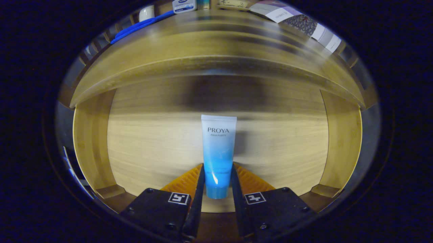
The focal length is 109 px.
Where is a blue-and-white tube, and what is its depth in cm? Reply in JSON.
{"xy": [218, 153], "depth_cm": 10.7}
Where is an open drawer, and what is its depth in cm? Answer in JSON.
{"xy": [152, 148], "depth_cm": 13.2}
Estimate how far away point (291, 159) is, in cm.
13.2
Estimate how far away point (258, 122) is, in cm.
14.3
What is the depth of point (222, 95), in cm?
15.2
